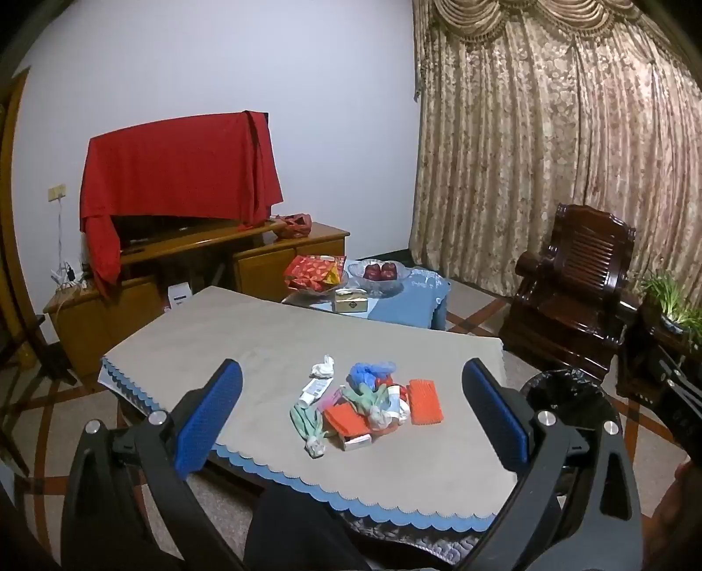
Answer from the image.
the point at <453, 279> distance to camera: 266 centimetres.
the point at <484, 192> depth value: 218 centimetres.
greater camera distance (the point at <386, 103>, the point at <505, 470>): The point at <386, 103>.
the point at <453, 460> distance from lens: 43 centimetres.
